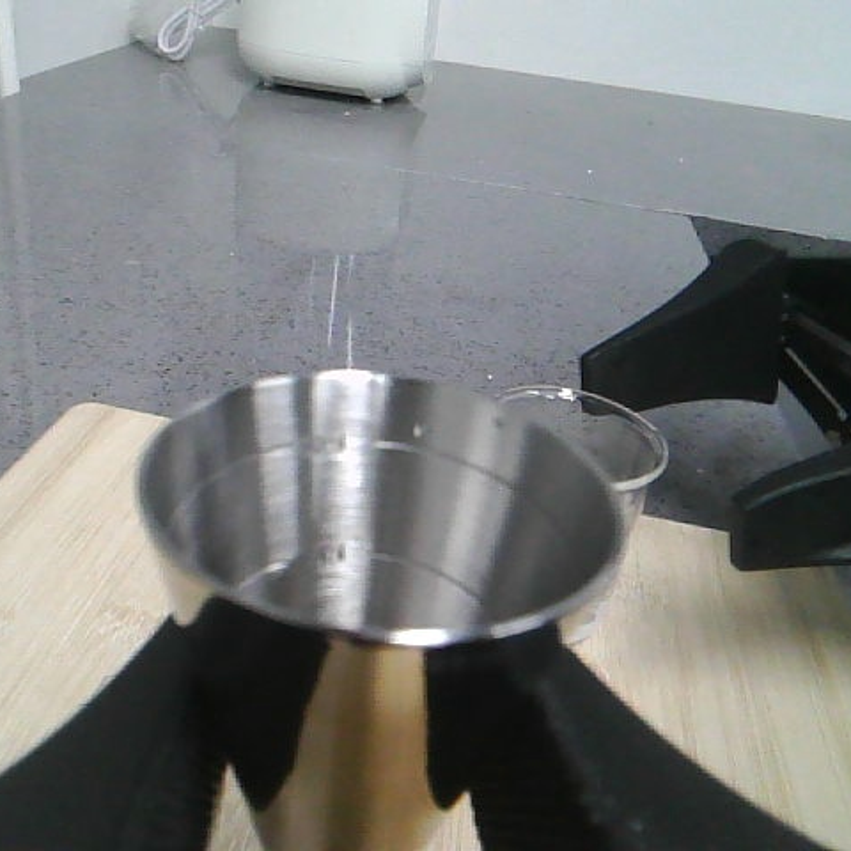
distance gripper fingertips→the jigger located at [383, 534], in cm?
approx. 1.6 cm
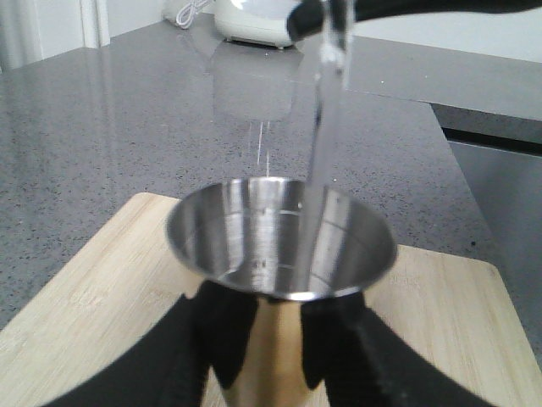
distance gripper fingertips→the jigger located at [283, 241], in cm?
approx. 2.0 cm
